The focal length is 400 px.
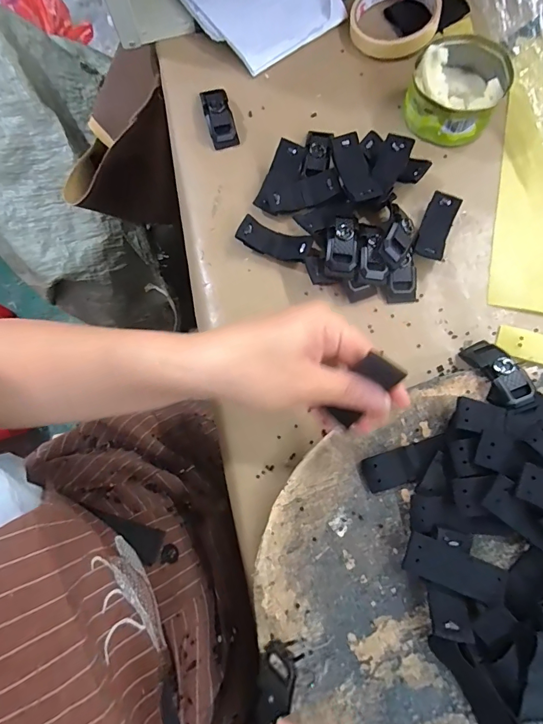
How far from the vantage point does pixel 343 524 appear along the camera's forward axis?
0.29 metres

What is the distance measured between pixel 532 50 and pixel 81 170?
1.847 feet

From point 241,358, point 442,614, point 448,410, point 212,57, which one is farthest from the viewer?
point 212,57

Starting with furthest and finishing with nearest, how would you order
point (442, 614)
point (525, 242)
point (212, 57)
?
point (212, 57) → point (525, 242) → point (442, 614)

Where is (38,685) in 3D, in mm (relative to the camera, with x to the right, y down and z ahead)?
(-99, 138, 171)

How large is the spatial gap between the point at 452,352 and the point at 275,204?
7.85 inches

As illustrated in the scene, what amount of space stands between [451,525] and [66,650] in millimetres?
240

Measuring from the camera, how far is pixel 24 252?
2.459 ft

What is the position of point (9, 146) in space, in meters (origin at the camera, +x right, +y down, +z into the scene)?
(-0.478, -0.393, 0.730)

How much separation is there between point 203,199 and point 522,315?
30.4cm

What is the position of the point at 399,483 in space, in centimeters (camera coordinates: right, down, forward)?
(9.3, 8.8, 29.0)

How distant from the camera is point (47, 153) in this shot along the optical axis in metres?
0.73

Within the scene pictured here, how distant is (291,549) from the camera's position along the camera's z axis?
0.29 meters

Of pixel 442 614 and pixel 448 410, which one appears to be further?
pixel 448 410

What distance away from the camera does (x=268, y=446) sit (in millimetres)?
319

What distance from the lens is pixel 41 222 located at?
0.75m

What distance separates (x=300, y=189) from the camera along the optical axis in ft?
1.19

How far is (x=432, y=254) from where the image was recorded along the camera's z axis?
13.38 inches

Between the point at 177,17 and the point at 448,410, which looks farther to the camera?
the point at 177,17

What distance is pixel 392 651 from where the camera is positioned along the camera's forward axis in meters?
0.27

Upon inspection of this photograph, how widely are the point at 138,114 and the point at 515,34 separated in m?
0.42

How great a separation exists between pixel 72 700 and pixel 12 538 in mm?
78

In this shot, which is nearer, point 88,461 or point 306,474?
point 306,474
